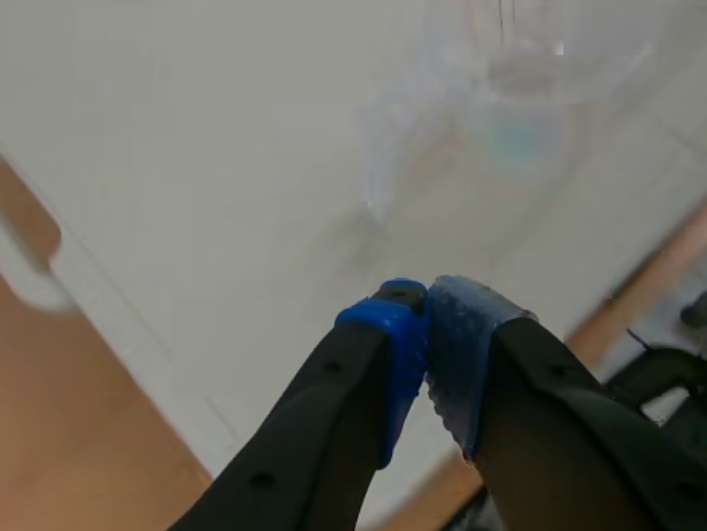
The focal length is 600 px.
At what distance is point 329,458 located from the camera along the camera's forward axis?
7.5 cm

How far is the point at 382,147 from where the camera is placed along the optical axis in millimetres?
317

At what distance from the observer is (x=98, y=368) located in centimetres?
54.7

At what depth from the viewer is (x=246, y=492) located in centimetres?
6.7

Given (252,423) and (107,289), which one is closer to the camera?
(252,423)

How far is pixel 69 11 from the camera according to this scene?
1.280 feet

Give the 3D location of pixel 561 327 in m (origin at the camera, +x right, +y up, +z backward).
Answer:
(0.095, -0.028, -0.270)

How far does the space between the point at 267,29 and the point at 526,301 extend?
219 millimetres

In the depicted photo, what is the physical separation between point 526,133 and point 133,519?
1.422 feet

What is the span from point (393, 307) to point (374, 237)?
0.186 m

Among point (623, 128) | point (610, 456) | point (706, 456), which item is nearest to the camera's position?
point (610, 456)

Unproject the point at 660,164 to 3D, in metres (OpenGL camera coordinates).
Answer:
(0.149, 0.049, -0.288)

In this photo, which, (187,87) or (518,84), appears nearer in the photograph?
(518,84)

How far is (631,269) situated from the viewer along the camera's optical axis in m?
0.275

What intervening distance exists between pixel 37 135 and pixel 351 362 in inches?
13.20

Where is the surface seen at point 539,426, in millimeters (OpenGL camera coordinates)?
(27, -24, -86)

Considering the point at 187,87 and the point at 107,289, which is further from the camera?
the point at 187,87

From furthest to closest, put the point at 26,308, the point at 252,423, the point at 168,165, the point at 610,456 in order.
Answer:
the point at 26,308
the point at 168,165
the point at 252,423
the point at 610,456

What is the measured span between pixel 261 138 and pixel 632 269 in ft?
0.662

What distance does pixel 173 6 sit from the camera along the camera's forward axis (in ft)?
1.238

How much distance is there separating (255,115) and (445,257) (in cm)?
13.5

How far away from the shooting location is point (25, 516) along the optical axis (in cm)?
51.3

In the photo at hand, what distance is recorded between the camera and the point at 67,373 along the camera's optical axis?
551 millimetres
